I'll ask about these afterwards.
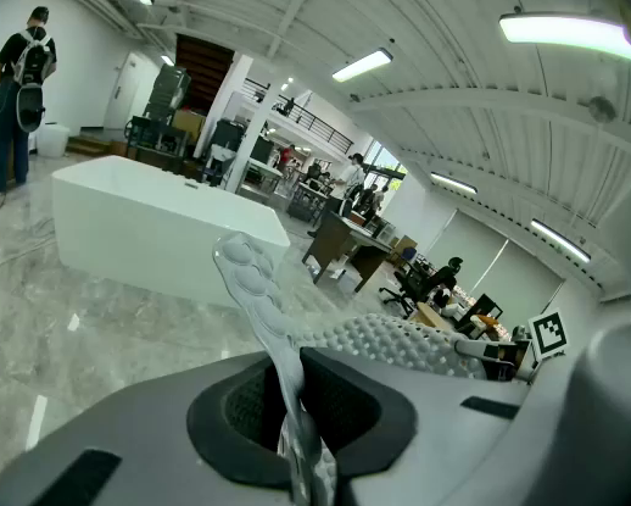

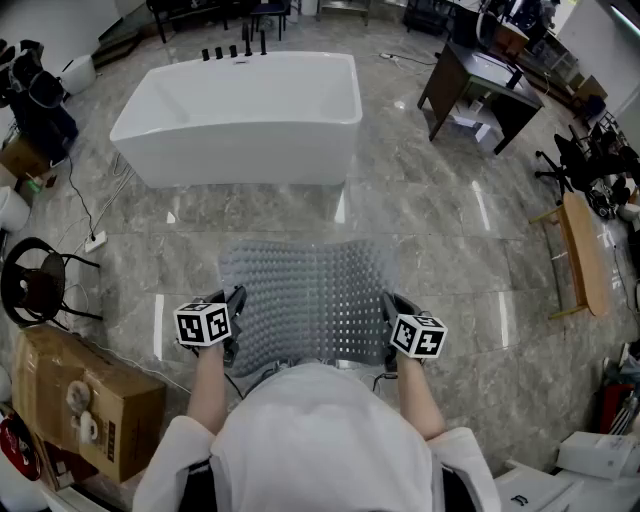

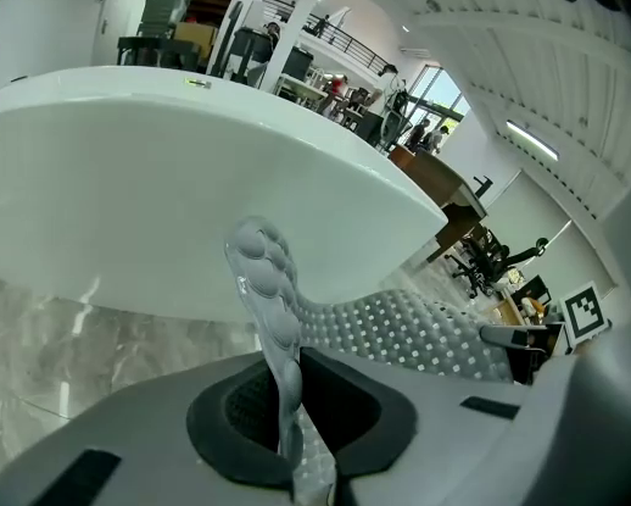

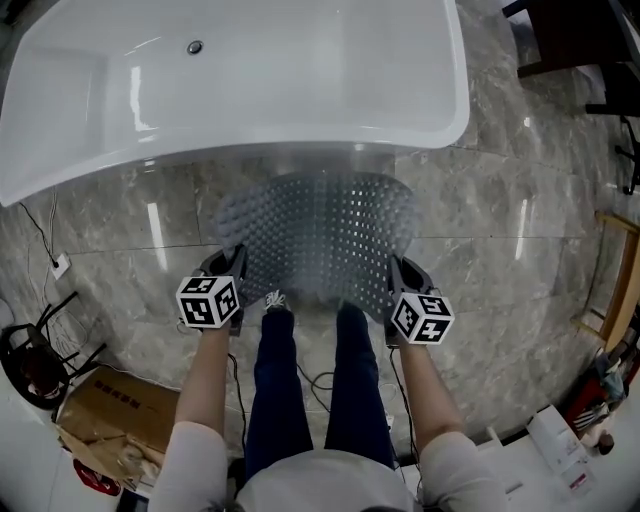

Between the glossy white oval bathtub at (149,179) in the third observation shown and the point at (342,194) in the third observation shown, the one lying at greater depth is the point at (342,194) in the third observation shown.
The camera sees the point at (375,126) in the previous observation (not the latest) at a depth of 2.5m.
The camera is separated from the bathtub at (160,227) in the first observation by 0.7m.
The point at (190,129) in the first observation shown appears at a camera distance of 2.5m.
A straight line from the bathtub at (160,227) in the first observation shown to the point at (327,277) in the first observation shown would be 2.0m long.
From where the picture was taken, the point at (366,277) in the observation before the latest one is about 0.5m away.
